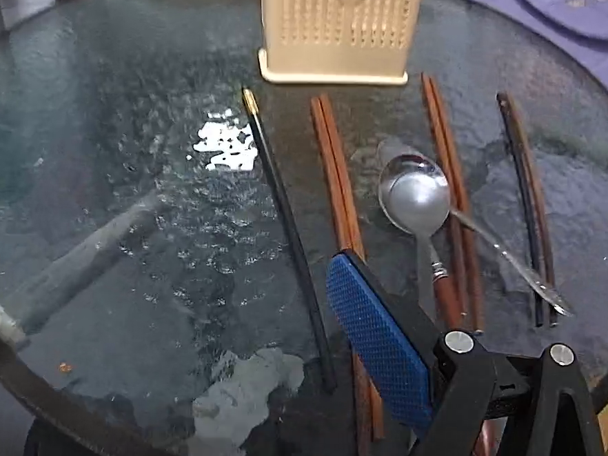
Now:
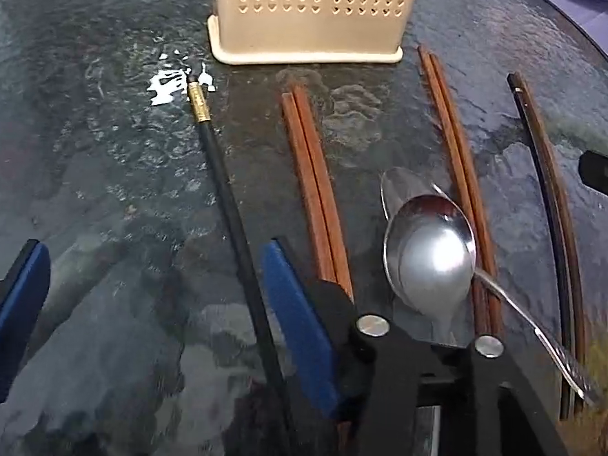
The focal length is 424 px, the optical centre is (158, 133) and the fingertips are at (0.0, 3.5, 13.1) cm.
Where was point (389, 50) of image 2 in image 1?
[396, 74]
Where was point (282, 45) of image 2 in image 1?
[313, 68]
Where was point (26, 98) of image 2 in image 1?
[95, 125]
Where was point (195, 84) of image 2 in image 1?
[247, 90]
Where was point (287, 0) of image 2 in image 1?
[316, 34]
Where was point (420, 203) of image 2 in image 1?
[405, 160]
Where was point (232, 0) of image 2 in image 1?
[276, 34]
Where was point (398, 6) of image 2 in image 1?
[400, 39]
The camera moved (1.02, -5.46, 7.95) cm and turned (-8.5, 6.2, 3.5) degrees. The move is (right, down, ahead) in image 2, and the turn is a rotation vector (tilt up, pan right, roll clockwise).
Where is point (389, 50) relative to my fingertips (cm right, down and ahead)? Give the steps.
Match in image 1: (396, 74)
Lens distortion: too large to triangulate
Depth ≈ 25.1 cm
Right of the camera ≈ 15.5 cm
Down from the camera ≈ -5.6 cm
Offset = (right, down, depth) - fingertips = (15.5, -5.6, 25.1) - (0.0, 3.5, 13.1) = (15.5, -9.1, 12.0) cm
Is that point where the fingertips would close? no
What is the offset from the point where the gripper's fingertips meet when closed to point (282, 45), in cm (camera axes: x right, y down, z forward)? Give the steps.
Match in image 1: (313, 68)
Lens distortion: small
Corrected for the turn = (313, 68) rotated by (8.5, -6.2, -3.5) degrees = (261, -3)
Parallax in y = -3 - 45 = -48 px
Pixels from centre = -3 - 133 = -136 px
Depth = (focal length * move down - pixels from centre * move ahead) / parallax = (424 * (-5.46) - (-136) * 7.95) / (-48) = (-2315.04 - (-1081.2)) / (-48) = -1233.84 / (-48) = 25.7 cm
Right of the camera ≈ 7.9 cm
Down from the camera ≈ -5.6 cm
Offset = (right, down, depth) - fingertips = (7.9, -5.6, 25.7) - (0.0, 3.5, 13.1) = (7.9, -9.1, 12.6) cm
Is that point where the fingertips would close? no
